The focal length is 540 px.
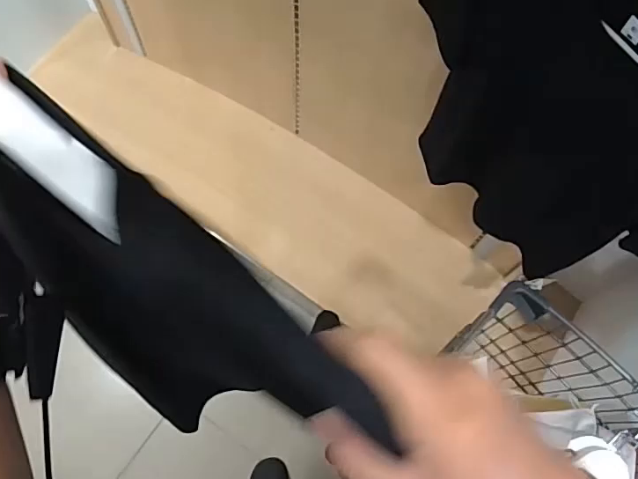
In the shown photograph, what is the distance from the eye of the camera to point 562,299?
153.2 cm

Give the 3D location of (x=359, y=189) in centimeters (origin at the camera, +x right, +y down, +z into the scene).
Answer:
(11.3, -13.9, 150.6)

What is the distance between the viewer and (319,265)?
4.571 ft

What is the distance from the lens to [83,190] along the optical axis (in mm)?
196

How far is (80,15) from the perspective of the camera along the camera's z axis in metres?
1.642

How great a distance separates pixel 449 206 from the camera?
1472mm

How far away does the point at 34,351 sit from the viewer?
1.016ft

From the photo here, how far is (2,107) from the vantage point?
18.8 centimetres

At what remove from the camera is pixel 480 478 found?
0.183 m

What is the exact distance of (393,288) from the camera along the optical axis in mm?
1470
